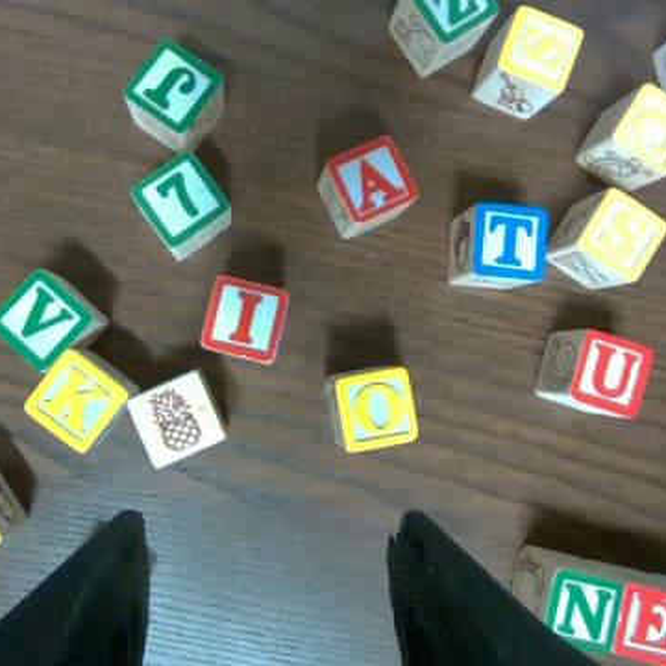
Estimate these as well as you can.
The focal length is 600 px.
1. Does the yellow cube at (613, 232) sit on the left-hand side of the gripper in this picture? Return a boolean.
False
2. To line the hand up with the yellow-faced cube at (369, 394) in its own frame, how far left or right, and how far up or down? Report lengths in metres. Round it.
0.04 metres right, then 0.05 metres down
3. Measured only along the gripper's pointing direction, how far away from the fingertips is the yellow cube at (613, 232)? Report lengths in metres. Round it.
~0.17 metres
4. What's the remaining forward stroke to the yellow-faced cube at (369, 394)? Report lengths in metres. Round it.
~0.13 metres
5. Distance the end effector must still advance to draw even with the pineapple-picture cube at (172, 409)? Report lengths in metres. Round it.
~0.13 metres
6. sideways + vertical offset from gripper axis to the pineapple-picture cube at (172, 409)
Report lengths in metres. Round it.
0.04 metres left, then 0.06 metres down
